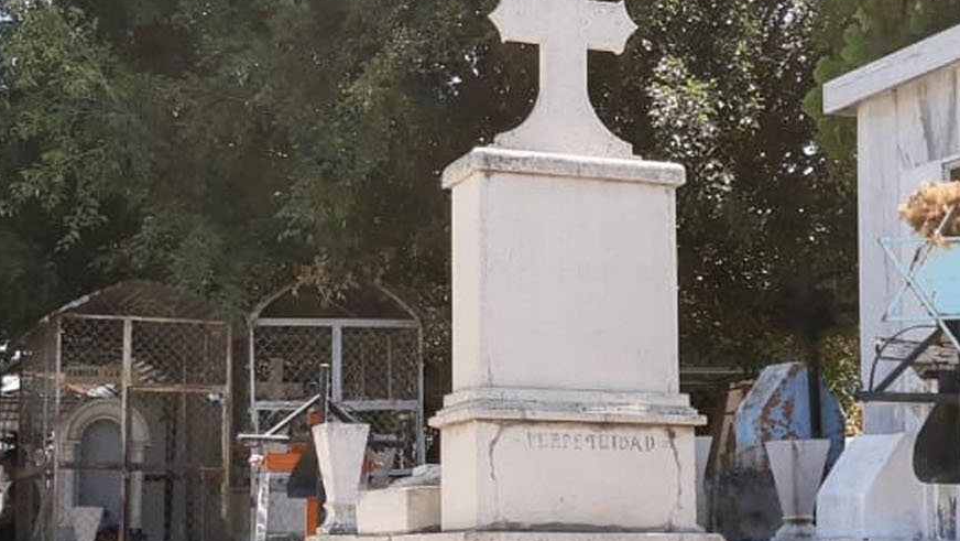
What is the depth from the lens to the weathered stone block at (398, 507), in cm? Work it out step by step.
Opposite edges: (356, 510), (440, 510)
Real span across the line of sight ≈ 33.4 cm
Span in the image = 440 − 356 = 84 px
Focal length ≈ 1680 px
Distance from the camera = focal length × real span ÷ span in the image = 1680 × 33.4 ÷ 84 = 668.0 cm
